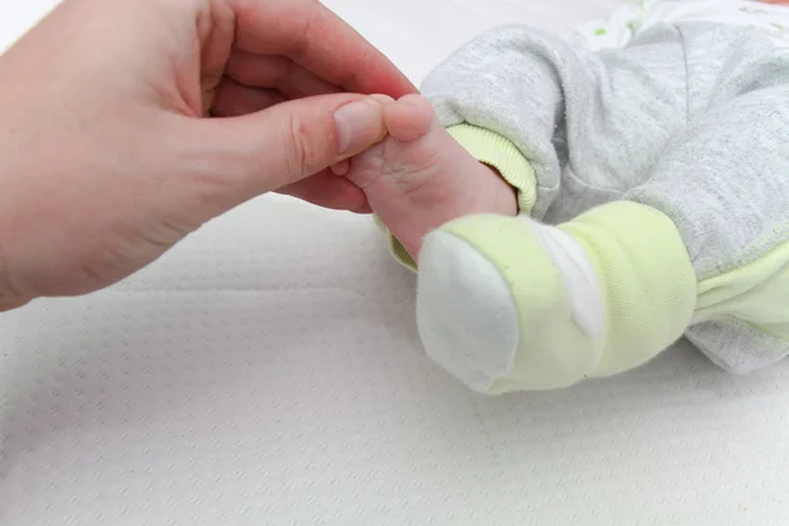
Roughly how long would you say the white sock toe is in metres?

Roughly 0.049 m.

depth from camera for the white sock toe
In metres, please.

Roughly 0.334 m.

